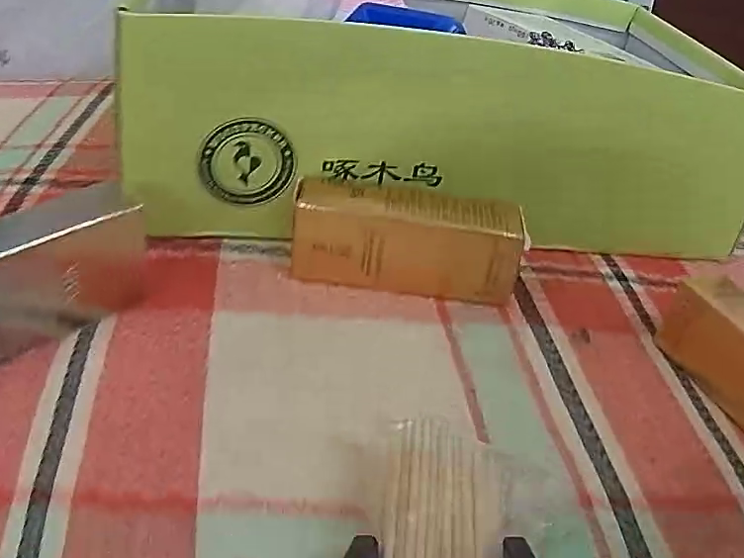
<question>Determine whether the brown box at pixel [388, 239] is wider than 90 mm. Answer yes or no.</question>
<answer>No.</answer>
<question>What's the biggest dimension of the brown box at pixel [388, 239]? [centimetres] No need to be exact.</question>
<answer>8 cm.</answer>
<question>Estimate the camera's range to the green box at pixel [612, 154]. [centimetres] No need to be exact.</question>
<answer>28 cm.</answer>
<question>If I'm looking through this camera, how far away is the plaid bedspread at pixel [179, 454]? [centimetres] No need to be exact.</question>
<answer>18 cm.</answer>
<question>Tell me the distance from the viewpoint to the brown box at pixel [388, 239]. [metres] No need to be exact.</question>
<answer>0.24 m.</answer>
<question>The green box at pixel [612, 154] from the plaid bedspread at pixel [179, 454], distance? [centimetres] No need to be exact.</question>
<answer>20 cm.</answer>
